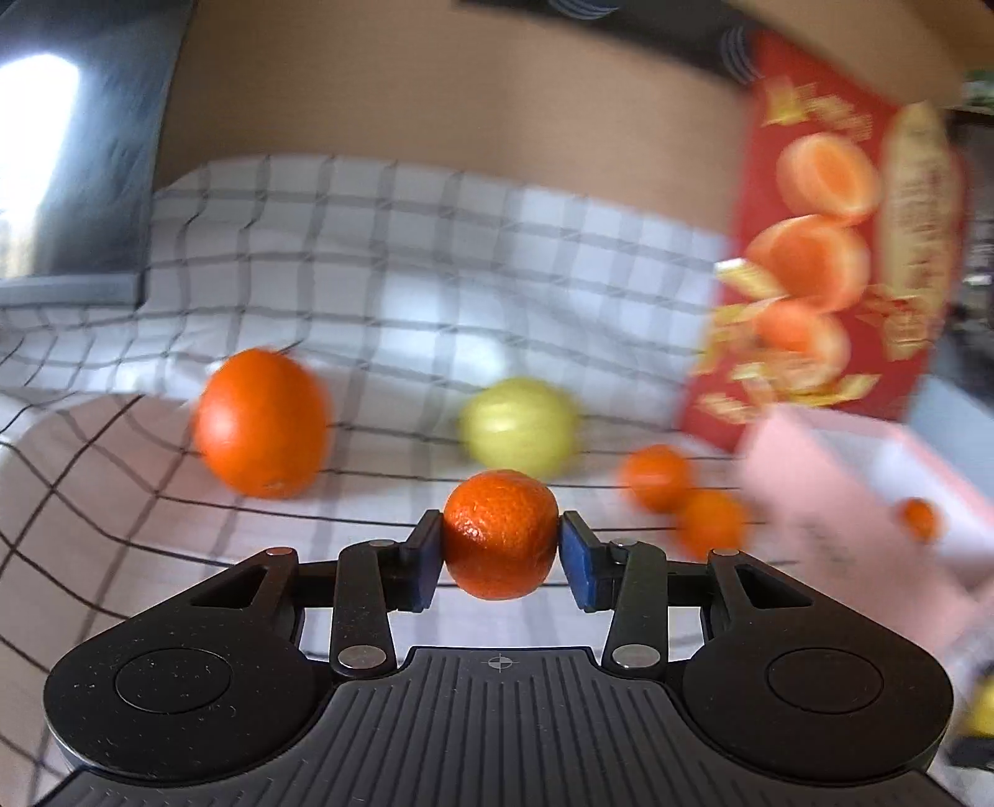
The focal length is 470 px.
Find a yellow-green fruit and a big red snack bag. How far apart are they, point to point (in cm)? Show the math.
Yellow-green fruit: pixel (522, 424), depth ≈ 25.0 cm
Big red snack bag: pixel (830, 312), depth ≈ 28.1 cm
Offset in the image plane ≈ 25.1 cm
Depth offset = 28.1 - 25.0 = 3.1 cm
Distance = √(offset in the image plane² + depth offset²) = √(25.1² + 3.1²) = 25.3 cm
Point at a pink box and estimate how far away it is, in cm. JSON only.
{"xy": [830, 475], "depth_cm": 21.0}
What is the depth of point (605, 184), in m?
0.33
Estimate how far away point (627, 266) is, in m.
0.36
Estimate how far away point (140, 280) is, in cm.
18.2
